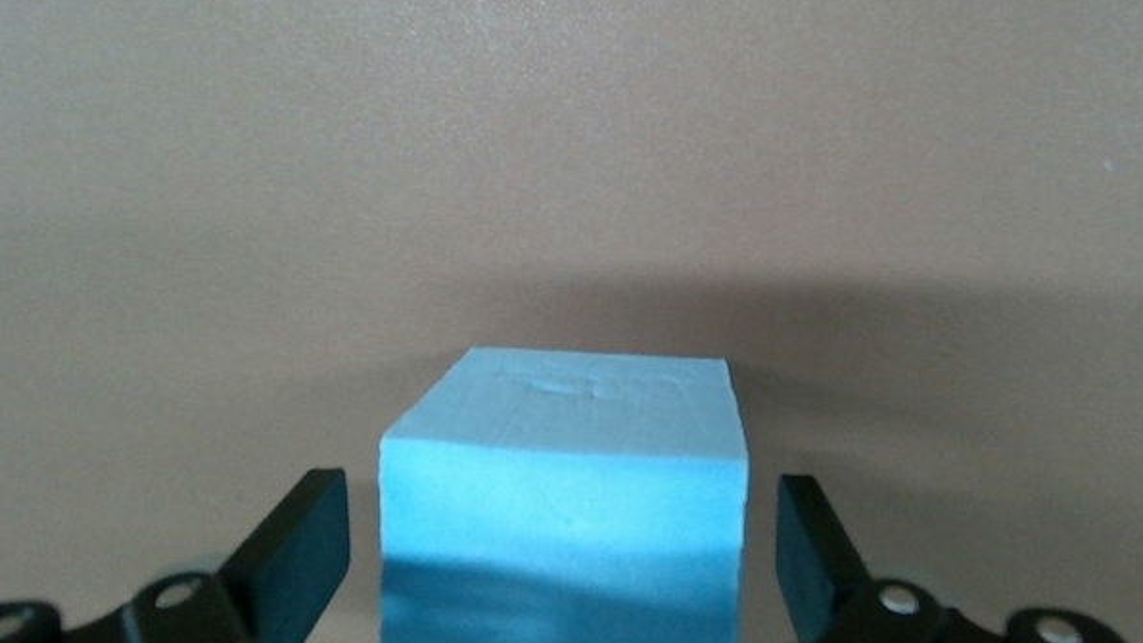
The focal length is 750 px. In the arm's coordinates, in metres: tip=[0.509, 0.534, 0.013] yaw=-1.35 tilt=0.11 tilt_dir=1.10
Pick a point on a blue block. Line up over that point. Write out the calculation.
Blue block: at (562, 475)
Spot straight below the gripper: (569, 490)
Error right in the picture ≈ 0.006 m
Error up in the picture ≈ 0.020 m
Picture right, in the arm's axes = (cos(yaw), sin(yaw)) = (cos(-1.35), sin(-1.35)) = (0.219, -0.976)
Picture up, in the arm's axes = (-sin(yaw), cos(yaw)) = (0.976, 0.219)
Move = error right × picture right + error up × picture up = 0.006 × (0.219, -0.976) + 0.020 × (0.976, 0.219) = (0.021, -0.001) m
Goal = tip + move = (0.509, 0.534) + (0.021, -0.001) = (0.530, 0.533) m
Length of the move = √(0.021² + (-0.001)²) = 0.021 m
Lined up before moving (within 0.02 m)? 0.021 ≥ 0.02, so no
